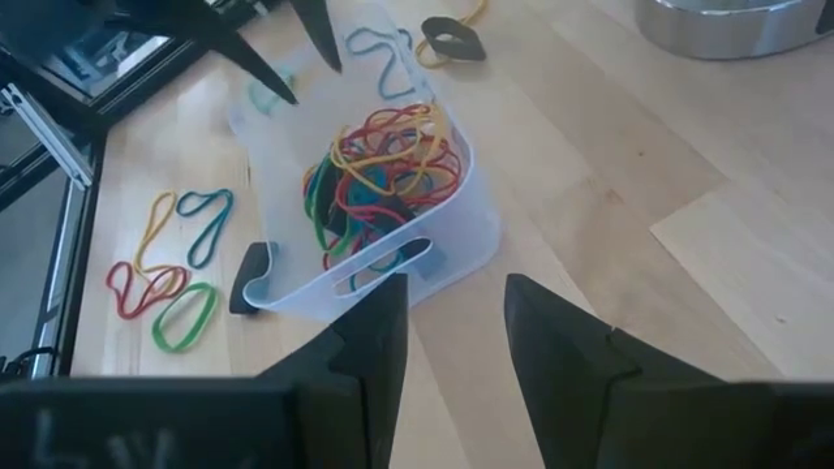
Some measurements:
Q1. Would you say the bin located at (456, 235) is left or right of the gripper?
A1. right

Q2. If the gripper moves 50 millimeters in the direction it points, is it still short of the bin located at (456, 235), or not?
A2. yep

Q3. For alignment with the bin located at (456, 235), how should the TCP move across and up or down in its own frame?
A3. right 11 millimeters, then down 21 millimeters

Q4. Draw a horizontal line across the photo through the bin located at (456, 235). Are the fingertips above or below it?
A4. below

